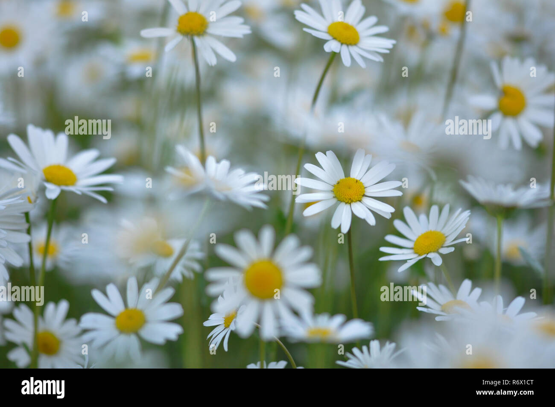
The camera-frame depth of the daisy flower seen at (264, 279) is 10 in.
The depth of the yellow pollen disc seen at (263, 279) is 10 in.
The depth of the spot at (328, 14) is 14 in.
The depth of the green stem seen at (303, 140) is 14 in.
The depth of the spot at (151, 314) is 12 in.
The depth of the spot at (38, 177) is 13 in.
